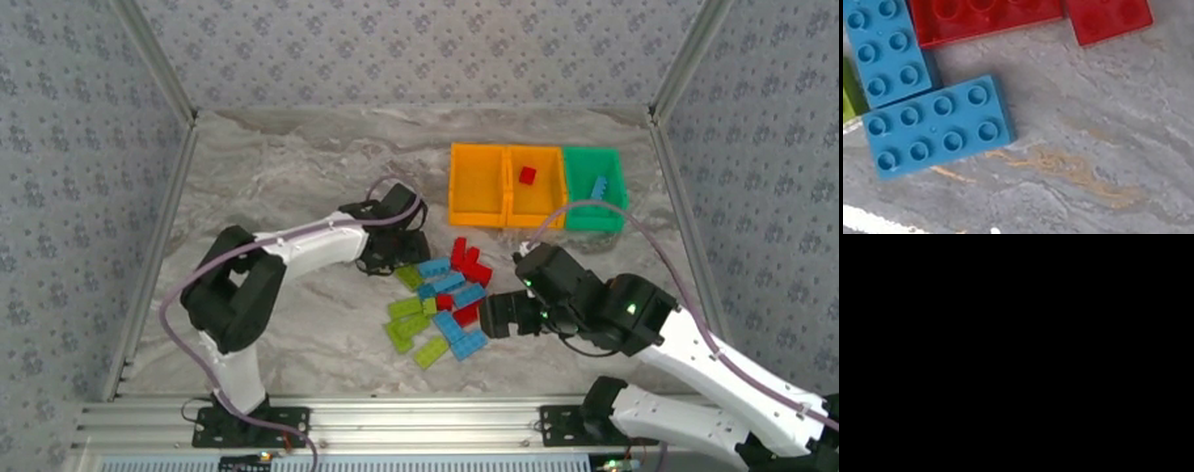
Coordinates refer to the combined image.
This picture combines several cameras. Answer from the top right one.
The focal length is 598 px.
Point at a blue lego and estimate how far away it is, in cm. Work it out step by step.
Location: (941, 124)
Edges: (870, 147), (1006, 107)
Apparent size = √((1006 - 870)² + (147 - 107)²) = 142 px
Actual size ≈ 6.5 cm
Depth = focal length × actual size / apparent size = 598 × 6.5 / 142 = 27.4 cm
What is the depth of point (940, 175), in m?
0.283
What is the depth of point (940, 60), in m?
0.285
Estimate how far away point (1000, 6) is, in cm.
26.0
